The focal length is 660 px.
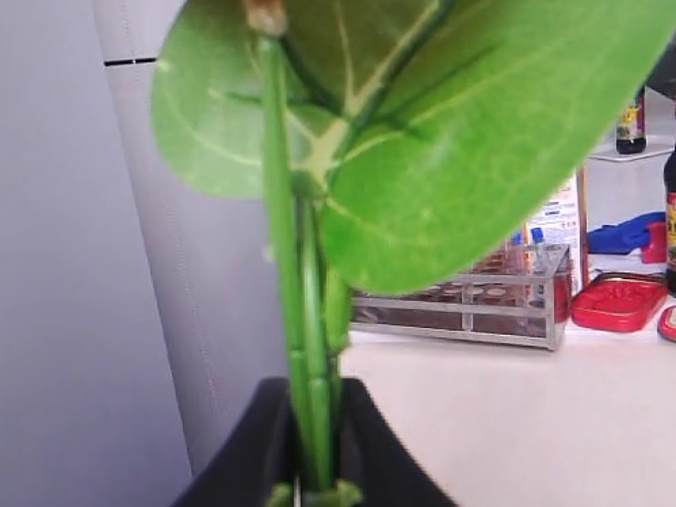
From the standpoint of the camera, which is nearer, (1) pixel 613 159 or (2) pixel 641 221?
(2) pixel 641 221

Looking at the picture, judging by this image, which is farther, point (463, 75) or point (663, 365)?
point (663, 365)

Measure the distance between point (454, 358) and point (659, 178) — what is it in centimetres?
89.2

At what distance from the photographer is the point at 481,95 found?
0.335 feet

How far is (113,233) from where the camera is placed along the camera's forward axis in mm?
934

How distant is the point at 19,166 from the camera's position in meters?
0.776

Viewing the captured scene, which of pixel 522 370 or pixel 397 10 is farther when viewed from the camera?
pixel 522 370

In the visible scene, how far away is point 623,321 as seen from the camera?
0.783m

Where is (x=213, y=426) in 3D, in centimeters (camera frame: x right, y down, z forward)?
(-23.4, 32.4, 124.5)

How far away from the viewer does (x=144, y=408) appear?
0.995 m

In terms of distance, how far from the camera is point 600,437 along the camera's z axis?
608 millimetres

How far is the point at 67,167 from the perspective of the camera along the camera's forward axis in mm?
850

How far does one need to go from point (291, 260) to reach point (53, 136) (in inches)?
32.23

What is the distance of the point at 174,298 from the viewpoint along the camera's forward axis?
115.1 cm

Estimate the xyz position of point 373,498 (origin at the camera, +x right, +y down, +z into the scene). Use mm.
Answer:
(4, 28, 79)

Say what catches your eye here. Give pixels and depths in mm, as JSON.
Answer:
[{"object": "big bright green leaves", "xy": [239, 107], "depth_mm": 111}, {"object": "fake red flower", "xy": [468, 119], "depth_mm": 103}]

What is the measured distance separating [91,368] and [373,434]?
87.2 cm

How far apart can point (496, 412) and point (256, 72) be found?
615 millimetres
